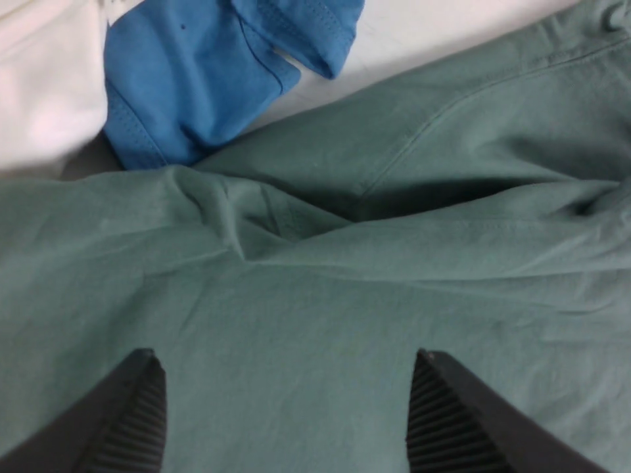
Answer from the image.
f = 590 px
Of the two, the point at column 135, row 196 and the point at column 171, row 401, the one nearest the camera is the point at column 135, row 196.
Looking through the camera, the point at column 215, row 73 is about 0.212m away.
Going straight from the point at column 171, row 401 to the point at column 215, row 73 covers 0.122m.
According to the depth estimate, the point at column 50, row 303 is 0.195m from the camera.
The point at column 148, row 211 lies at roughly 0.194m from the camera.
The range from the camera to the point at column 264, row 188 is 0.209m.
